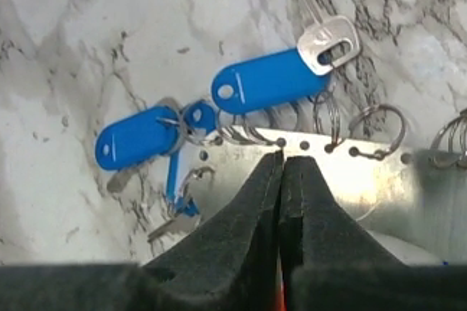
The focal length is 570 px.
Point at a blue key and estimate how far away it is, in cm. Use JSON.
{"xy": [276, 78], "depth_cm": 22.9}
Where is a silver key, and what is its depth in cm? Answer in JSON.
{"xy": [330, 30], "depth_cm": 23.3}
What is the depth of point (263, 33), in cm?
24.5
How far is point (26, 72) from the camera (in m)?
0.293
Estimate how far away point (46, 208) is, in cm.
27.7
